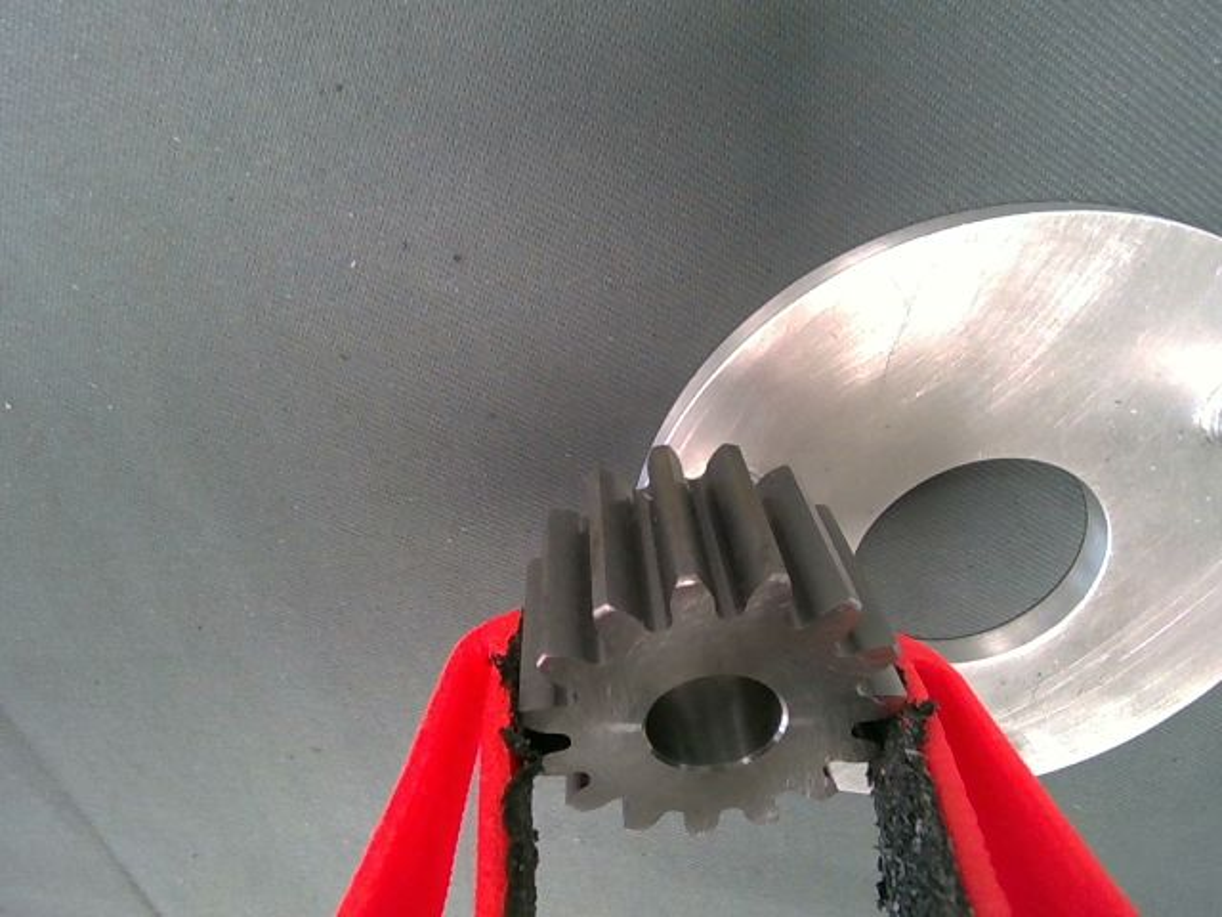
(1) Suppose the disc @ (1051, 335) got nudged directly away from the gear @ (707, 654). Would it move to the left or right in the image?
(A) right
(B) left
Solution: A
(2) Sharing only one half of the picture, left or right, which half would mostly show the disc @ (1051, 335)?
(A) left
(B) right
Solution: B
